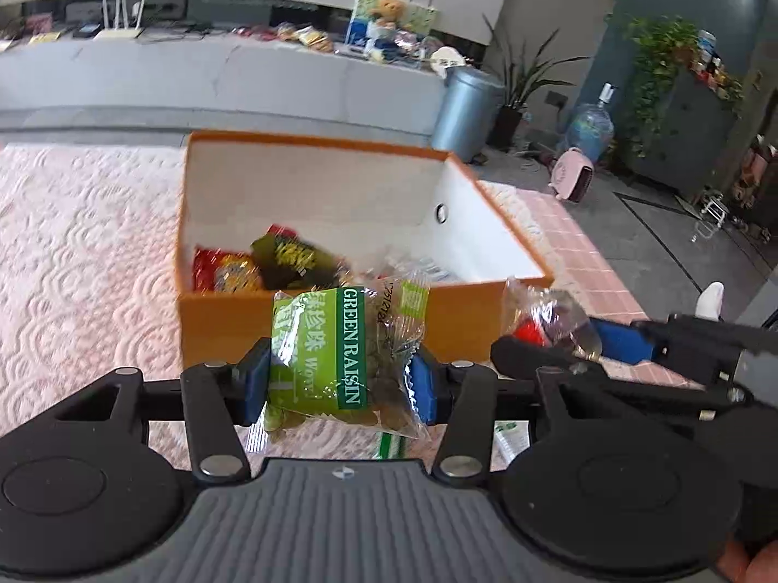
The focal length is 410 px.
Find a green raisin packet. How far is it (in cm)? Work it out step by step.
Position in the image: (342, 345)
Endpoints: (345, 422), (348, 286)
Apparent size = sqrt((348 - 345)^2 + (422 - 286)^2) = 136 px
Physical size ≈ 4.5 cm
Depth = focal length * physical size / apparent size = 410 * 4.5 / 136 = 13.6 cm
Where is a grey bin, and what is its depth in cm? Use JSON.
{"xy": [476, 94], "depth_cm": 153.5}
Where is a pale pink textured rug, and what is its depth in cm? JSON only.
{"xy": [51, 291], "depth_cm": 31.3}
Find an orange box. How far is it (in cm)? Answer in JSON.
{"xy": [357, 200], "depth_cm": 45.9}
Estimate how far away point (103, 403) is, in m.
0.080
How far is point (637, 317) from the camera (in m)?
0.489
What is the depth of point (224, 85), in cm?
153.5
